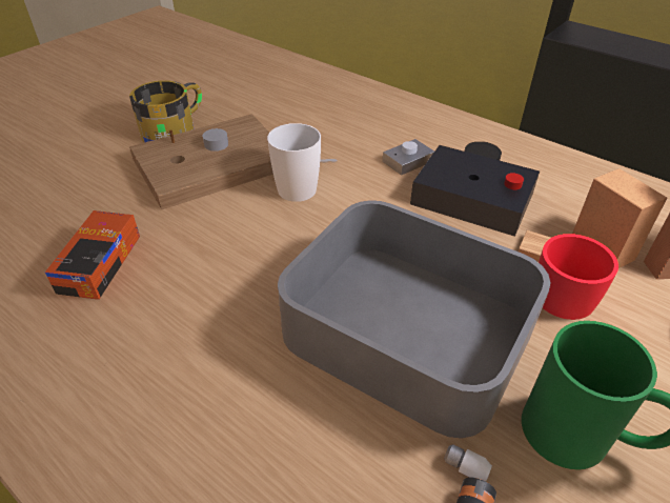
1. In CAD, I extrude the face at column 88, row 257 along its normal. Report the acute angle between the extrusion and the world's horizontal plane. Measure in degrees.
90
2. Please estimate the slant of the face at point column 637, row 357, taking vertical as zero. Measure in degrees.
0
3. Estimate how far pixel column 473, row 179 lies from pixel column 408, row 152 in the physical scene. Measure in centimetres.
10.8
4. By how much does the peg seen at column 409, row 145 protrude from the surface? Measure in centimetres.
0.9
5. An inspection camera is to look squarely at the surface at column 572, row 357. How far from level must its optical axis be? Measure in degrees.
0
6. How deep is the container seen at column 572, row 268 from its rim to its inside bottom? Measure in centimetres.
5.2
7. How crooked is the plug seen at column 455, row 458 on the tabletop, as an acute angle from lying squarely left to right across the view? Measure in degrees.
30
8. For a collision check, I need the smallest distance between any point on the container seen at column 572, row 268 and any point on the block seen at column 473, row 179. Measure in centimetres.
6.6
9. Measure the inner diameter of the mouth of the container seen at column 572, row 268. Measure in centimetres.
6.4
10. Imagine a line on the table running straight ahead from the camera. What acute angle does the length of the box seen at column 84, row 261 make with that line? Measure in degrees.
9
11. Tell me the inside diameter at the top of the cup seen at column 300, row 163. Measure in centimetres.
6.3
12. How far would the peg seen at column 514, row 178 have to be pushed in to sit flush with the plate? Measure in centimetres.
1.0
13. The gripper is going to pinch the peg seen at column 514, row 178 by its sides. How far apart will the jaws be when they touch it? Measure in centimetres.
2.1
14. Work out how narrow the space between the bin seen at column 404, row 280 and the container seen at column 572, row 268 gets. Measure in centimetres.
1.9
